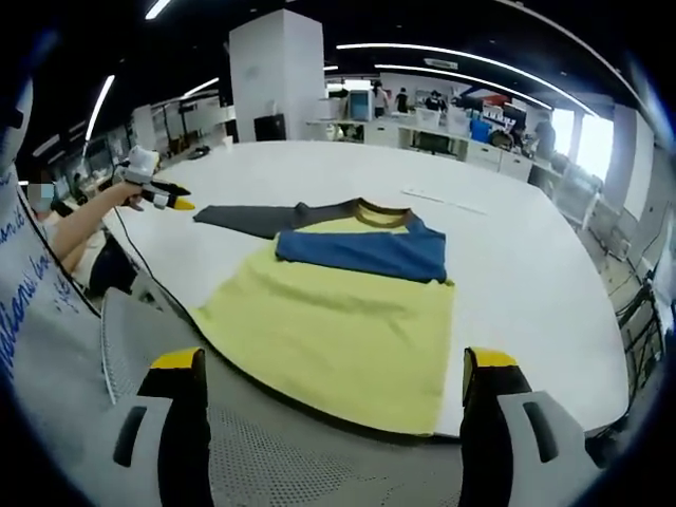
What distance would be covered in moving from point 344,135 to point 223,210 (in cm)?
412.1

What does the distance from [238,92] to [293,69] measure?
0.921 metres

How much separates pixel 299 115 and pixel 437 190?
8.947 ft

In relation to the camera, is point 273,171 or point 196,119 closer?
point 273,171

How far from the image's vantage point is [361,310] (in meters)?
0.309

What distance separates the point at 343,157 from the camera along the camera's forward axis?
92.7 centimetres

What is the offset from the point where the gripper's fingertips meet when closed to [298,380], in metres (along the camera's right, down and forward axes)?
(-0.053, 0.093, 0.102)

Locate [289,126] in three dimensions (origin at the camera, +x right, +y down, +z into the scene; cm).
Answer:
(-58.6, -168.9, 257.5)

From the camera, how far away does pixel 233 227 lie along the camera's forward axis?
1.632 feet

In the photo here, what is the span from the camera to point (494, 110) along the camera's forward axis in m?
3.638

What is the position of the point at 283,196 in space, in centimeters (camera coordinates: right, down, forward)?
(-14.6, -16.5, 62.1)

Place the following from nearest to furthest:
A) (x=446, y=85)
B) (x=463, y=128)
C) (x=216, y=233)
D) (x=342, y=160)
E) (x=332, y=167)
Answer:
(x=216, y=233), (x=332, y=167), (x=342, y=160), (x=463, y=128), (x=446, y=85)

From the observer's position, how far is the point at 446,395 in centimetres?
20.2

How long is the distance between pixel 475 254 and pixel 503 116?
605.5 centimetres

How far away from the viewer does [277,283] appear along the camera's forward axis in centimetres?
34.8

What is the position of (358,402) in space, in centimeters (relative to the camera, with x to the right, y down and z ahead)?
(2.7, 16.4, 20.6)

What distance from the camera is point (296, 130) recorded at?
2.674 m

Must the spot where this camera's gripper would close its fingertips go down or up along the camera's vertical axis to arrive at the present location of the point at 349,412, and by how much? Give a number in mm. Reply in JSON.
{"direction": "down", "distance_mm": 116}

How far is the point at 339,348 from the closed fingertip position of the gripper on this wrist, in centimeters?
15.1

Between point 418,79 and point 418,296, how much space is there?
7.213m

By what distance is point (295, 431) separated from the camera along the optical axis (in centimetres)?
18.2

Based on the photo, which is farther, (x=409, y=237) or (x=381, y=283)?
(x=409, y=237)

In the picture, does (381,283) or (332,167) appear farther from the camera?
(332,167)

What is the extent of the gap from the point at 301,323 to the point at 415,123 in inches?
106.81

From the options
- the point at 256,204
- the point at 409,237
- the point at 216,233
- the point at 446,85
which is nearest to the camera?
the point at 409,237

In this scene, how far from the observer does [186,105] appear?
163.77 inches

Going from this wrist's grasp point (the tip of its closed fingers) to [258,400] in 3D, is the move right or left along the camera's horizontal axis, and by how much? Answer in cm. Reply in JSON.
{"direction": "left", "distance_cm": 10.0}
